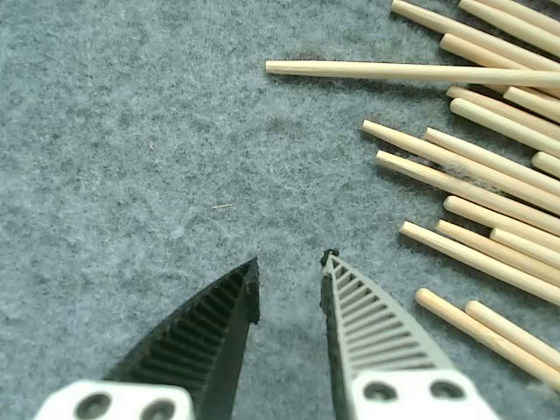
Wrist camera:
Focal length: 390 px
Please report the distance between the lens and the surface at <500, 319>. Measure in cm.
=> 13.1
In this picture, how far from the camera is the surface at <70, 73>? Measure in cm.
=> 15.9
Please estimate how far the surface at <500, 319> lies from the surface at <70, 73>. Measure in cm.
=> 18.3
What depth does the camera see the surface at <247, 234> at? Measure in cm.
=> 14.4
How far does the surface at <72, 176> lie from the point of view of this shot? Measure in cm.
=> 15.2
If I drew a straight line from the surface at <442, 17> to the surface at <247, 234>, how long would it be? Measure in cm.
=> 11.0
